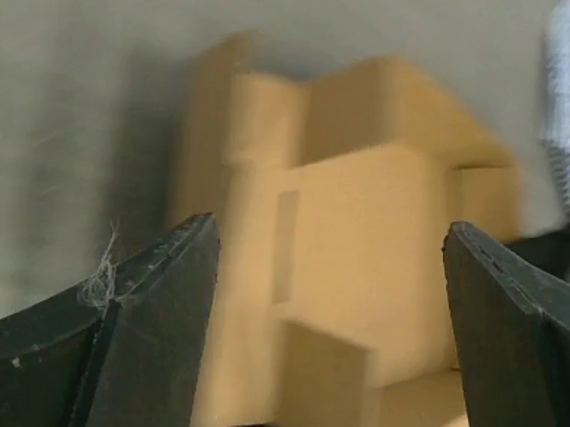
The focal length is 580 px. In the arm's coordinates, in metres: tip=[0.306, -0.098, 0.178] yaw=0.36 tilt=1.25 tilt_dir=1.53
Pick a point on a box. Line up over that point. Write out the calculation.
Box: pixel (335, 178)
Spot straight below the gripper: (42, 236)
Gap right in the picture ~ 0.166 m
Gap up in the picture ~ 0.042 m
Picture right, in the arm's axes = (cos(yaw), sin(yaw)) = (cos(0.36), sin(0.36)) = (0.936, 0.352)
Picture up, in the arm's axes = (-sin(yaw), cos(yaw)) = (-0.352, 0.936)
Move = gap right * picture right + gap up * picture up = 0.166 * (0.936, 0.352) + 0.042 * (-0.352, 0.936) = (0.141, 0.098) m
New position = tip + move = (0.306, -0.098) + (0.141, 0.098) = (0.447, 0.000) m
Length of the move = sqrt(0.141**2 + 0.098**2) = 0.172 m
Lined up before moving (within 0.02 m)? 0.172 >= 0.02, so no
